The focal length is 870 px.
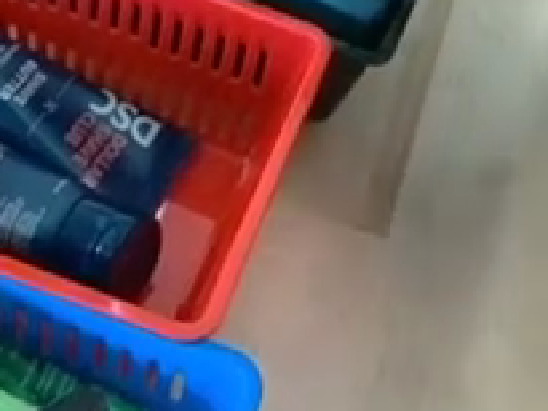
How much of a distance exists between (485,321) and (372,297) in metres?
0.041

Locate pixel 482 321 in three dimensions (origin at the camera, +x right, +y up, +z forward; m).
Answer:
(0.074, -0.042, 0.305)

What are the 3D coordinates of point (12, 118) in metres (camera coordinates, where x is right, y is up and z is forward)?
(-0.086, 0.028, 0.287)

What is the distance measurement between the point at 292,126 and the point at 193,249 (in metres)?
0.069

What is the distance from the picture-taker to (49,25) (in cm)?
30.2

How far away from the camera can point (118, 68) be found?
0.308 metres

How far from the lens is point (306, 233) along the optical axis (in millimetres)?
315

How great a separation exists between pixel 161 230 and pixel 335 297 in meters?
0.065

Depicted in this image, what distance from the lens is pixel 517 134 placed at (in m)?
0.357

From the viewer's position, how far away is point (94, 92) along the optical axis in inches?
11.74

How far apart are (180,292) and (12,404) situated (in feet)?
0.303

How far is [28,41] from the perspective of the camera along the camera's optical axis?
0.310 meters

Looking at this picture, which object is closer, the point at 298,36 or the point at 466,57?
the point at 298,36

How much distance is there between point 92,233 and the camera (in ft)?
0.833

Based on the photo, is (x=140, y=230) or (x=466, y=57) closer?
(x=140, y=230)

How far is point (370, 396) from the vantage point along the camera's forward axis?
0.286m

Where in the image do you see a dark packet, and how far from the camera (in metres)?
(28, 105), 0.290 metres
